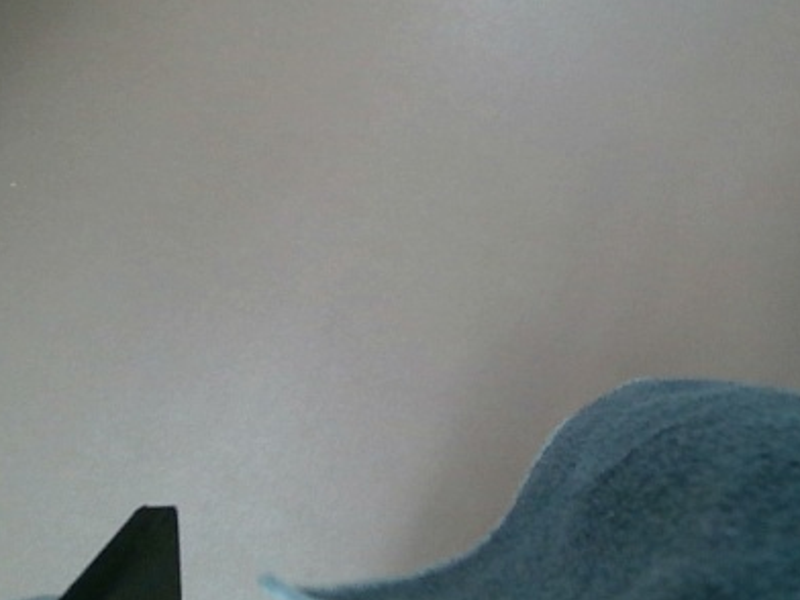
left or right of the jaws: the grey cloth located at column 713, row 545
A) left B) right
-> B
